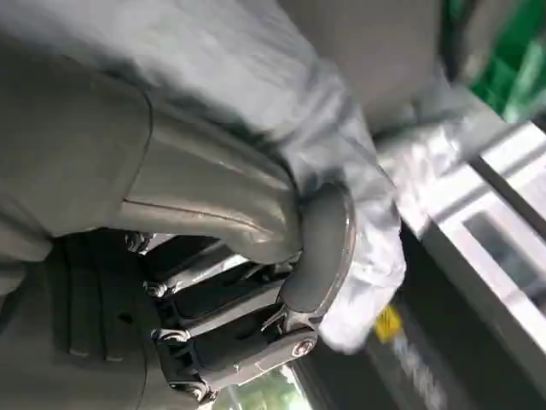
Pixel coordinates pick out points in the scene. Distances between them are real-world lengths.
> Distance between the point at (461, 353) and the point at (406, 334) please
Roughly is fine. Don't use digits.
Four centimetres
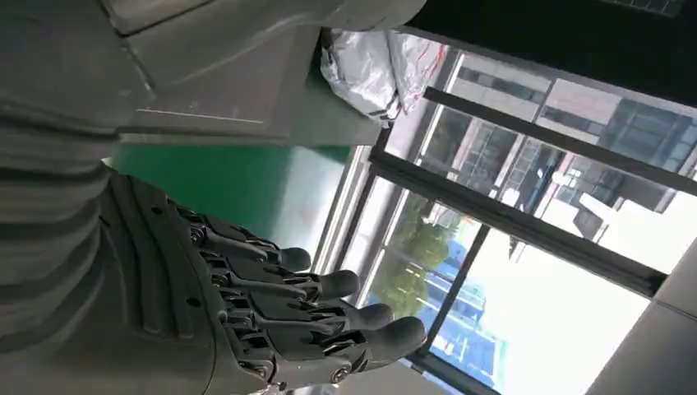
> Distance between the point at (640, 274) and the point at (231, 72) please
Roughly is fine. Don't use digits.
Three hundred twenty-one centimetres
